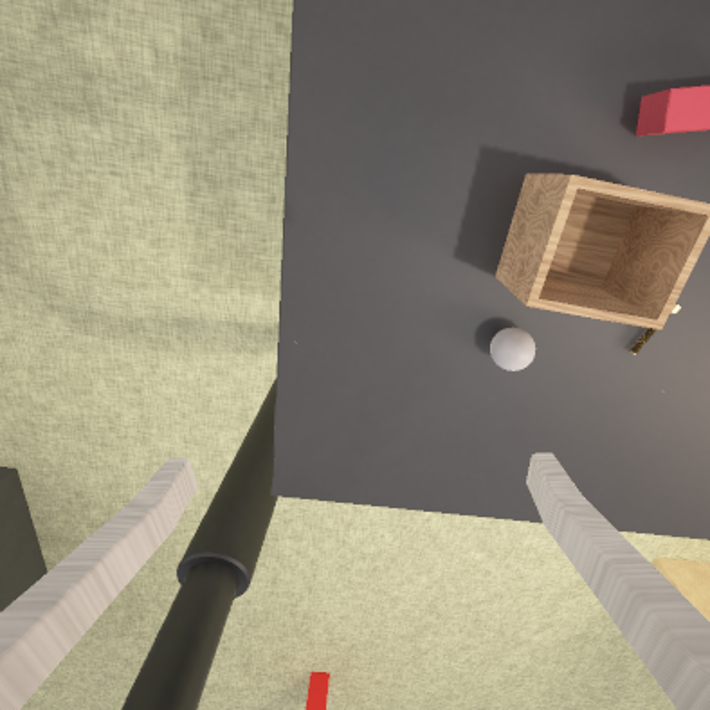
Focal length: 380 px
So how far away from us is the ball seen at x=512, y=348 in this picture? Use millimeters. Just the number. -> 320
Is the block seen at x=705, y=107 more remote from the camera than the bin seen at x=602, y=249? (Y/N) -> N
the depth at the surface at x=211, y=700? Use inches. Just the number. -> 81.9
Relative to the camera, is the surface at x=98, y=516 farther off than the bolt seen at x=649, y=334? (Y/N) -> Y
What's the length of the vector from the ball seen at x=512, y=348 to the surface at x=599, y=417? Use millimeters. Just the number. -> 158
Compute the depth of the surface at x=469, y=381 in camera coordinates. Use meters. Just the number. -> 0.379
